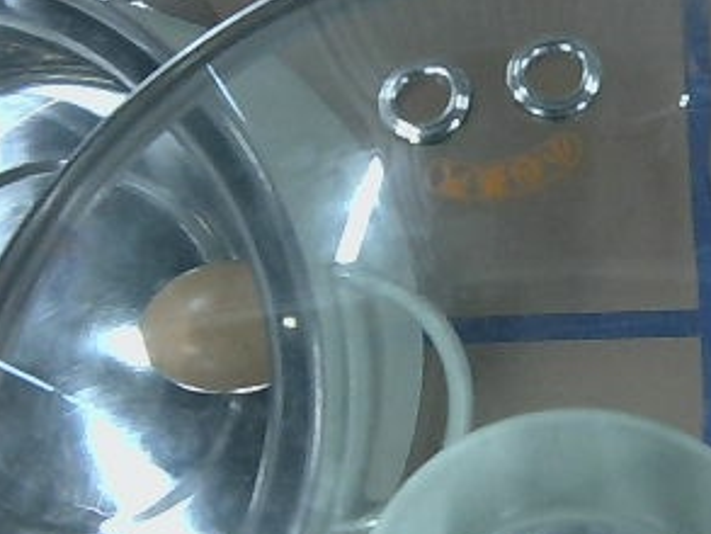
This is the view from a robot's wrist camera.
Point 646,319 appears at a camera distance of 40.0cm.
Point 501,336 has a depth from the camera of 41.3cm.
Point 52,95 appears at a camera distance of 39.0cm.
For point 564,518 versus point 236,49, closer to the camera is point 564,518.
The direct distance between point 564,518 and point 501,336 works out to 26.6cm.
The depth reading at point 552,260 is 40.7cm.
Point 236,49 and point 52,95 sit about 19.9cm from each other.
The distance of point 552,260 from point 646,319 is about 4.0cm.
